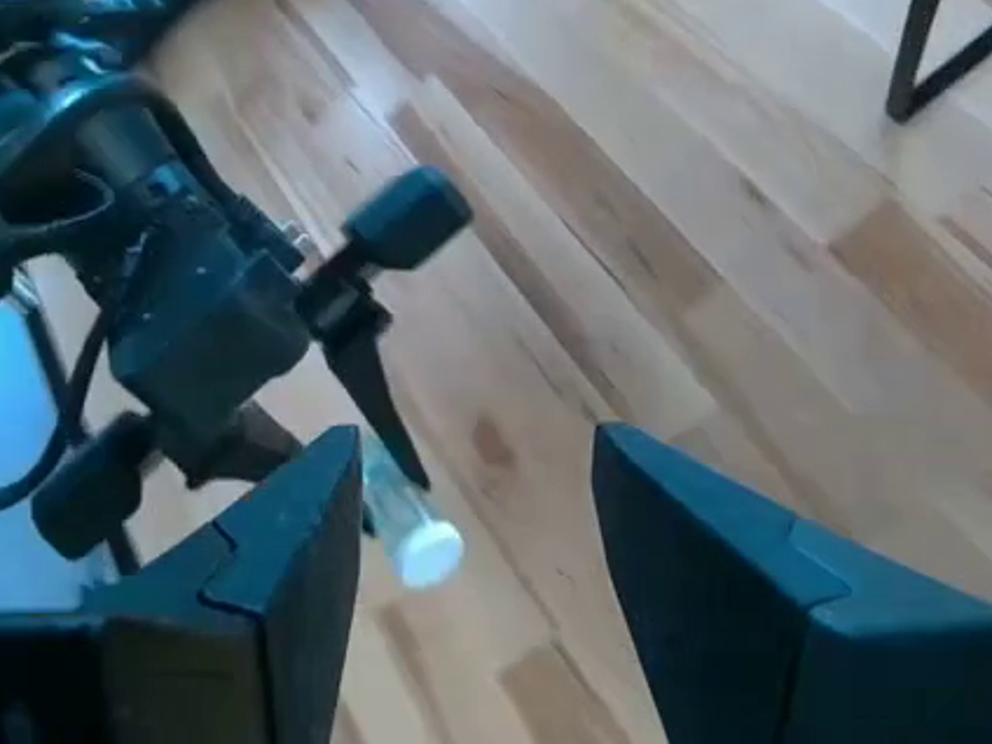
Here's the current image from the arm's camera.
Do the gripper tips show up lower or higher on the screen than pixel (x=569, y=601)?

Higher

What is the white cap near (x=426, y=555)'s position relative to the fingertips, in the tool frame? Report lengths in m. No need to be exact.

Left by 0.01 m; down by 0.13 m; forward by 0.15 m

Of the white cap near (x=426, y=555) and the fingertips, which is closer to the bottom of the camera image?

The white cap near (x=426, y=555)

